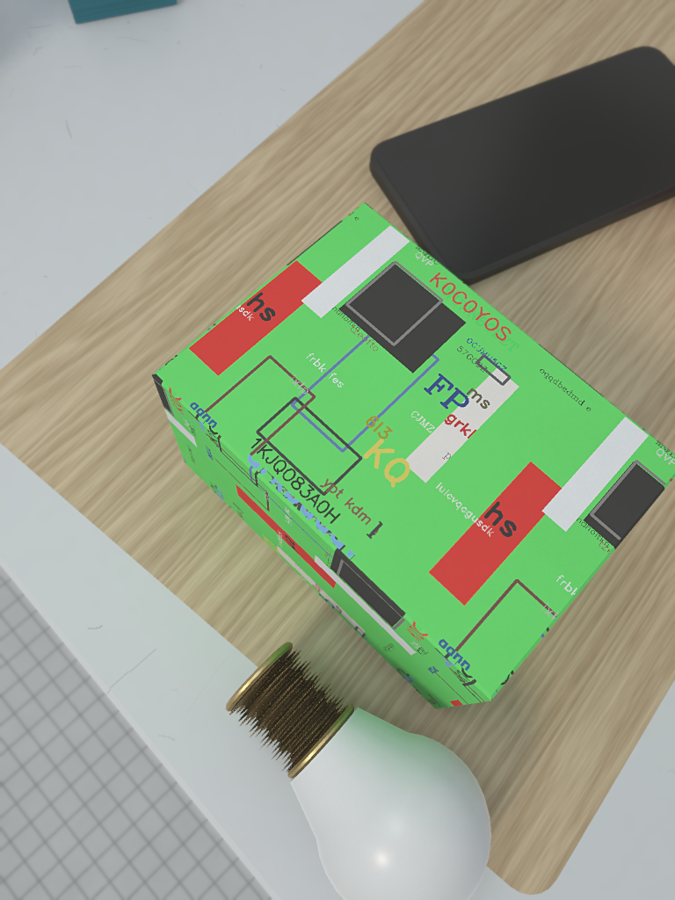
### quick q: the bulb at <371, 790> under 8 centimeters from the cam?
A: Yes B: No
B: No

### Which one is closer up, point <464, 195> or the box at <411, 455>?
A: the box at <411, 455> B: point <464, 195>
A: the box at <411, 455>

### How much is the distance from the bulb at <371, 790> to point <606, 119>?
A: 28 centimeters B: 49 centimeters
A: 28 centimeters

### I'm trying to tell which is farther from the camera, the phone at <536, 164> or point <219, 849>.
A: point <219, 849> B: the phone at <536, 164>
A: point <219, 849>

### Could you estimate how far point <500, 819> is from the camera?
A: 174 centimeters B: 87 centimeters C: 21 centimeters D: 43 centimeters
C: 21 centimeters

